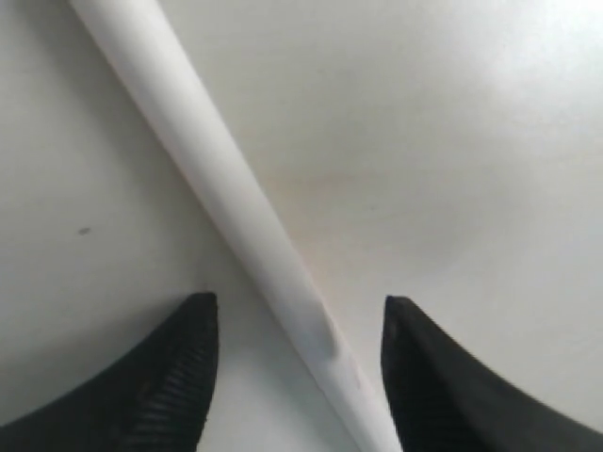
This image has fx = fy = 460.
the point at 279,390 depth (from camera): 145 mm
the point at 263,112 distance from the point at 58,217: 51 mm
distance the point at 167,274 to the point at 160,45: 54 mm
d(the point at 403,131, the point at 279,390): 87 mm
